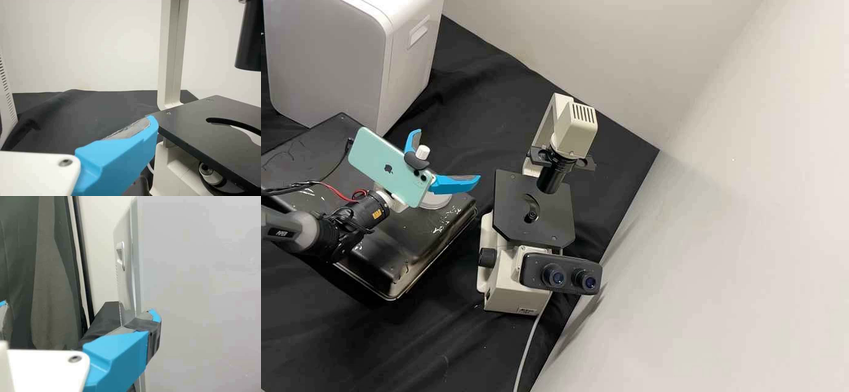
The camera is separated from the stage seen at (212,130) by 10 inches.
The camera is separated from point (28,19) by 41 inches.
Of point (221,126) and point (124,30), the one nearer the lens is point (221,126).
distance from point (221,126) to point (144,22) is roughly 35 inches
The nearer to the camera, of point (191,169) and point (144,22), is point (191,169).
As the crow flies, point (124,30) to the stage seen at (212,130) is 36 inches.
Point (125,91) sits 46 inches from the camera.
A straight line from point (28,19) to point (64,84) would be 17 inches long.
